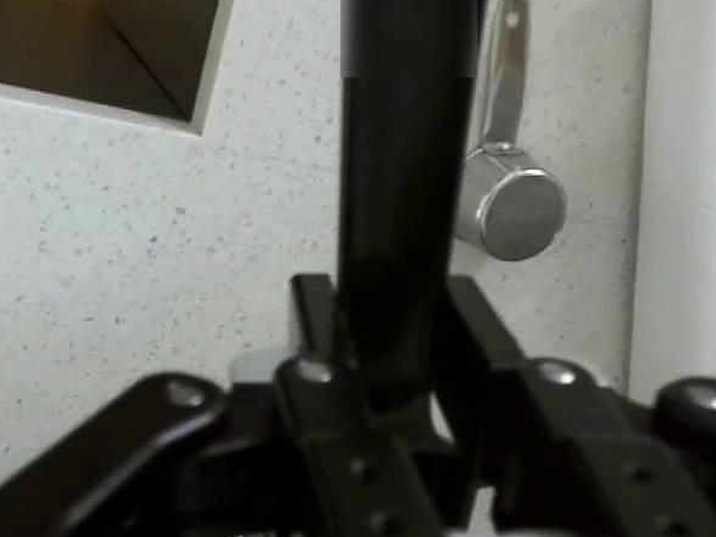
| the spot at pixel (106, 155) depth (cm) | 39.5 |
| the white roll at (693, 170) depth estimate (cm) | 47.7 |
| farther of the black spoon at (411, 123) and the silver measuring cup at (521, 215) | silver measuring cup |
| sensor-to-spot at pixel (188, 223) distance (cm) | 42.0 |
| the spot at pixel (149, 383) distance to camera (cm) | 12.0 |
